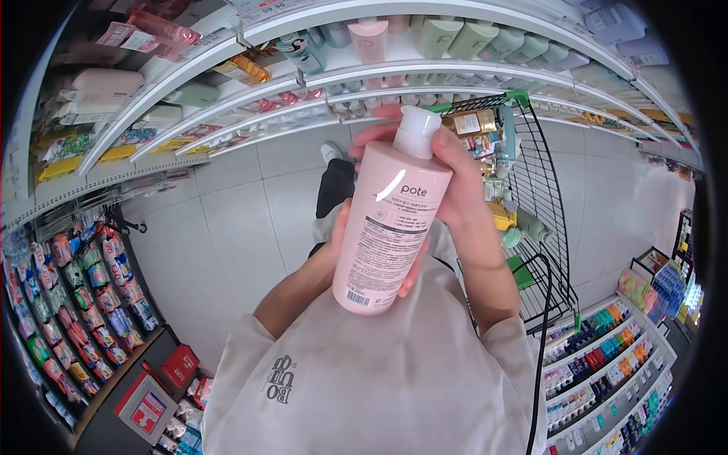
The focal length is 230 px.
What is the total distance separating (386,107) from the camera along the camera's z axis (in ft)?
3.18

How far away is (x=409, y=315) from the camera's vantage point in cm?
25.1

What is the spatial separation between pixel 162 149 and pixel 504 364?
137.3 centimetres

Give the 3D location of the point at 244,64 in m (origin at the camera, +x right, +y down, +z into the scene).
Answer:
(-0.266, -0.408, 0.404)

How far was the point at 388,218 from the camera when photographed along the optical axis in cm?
18.4

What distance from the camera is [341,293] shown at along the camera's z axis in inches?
9.98

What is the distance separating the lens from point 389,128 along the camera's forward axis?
0.639ft

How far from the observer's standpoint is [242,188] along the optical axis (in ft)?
4.75

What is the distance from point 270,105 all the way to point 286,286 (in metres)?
0.80

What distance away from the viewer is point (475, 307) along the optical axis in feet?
1.06

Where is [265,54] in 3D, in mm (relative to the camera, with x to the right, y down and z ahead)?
(-236, -476, 449)

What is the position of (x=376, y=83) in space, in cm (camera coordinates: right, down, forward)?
(8.2, -54.7, 72.5)

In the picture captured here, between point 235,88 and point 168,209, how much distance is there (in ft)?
6.01

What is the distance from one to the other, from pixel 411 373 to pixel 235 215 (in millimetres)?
1646

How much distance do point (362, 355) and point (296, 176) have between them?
1.36 metres

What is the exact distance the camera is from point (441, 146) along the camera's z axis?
0.16 meters

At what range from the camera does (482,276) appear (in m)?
0.28

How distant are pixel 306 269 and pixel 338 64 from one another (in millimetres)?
514
